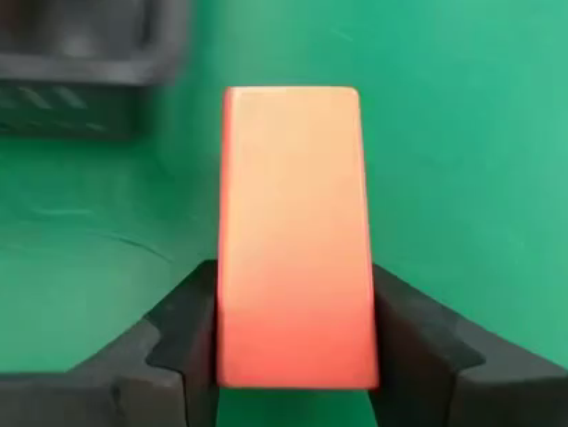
Work out how far point x=74, y=348 is from the camera's viewpoint.
About 4.1in.
Could you estimate how far point x=172, y=166 is from the camera?
About 4.8in.
Does point x=261, y=246 appear deeper in the image than point x=140, y=124? Write 1 for yes and 0 for no.
0
what is distance between point x=74, y=348 and point x=149, y=178
About 1.8in.
Check which of point x=149, y=178 and point x=383, y=358 is farther from the camera.
Point x=149, y=178.
Camera distance of point x=331, y=52?
About 5.6in.
Estimate the true distance between point x=383, y=358 and point x=140, y=124.
About 3.2in.
